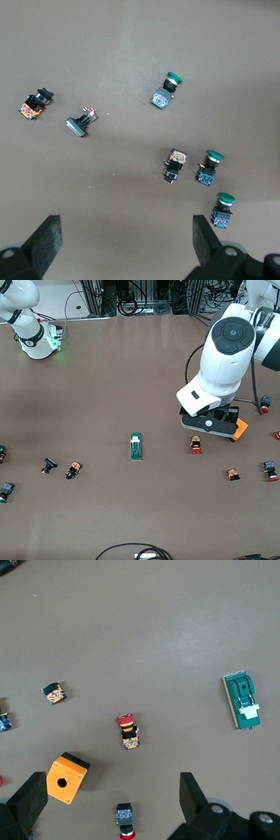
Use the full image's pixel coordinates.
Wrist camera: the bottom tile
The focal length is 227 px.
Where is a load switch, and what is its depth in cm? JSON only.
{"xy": [242, 701], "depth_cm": 46.9}
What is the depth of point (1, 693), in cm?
54.2
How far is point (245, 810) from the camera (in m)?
0.53
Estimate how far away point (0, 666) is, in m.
0.54
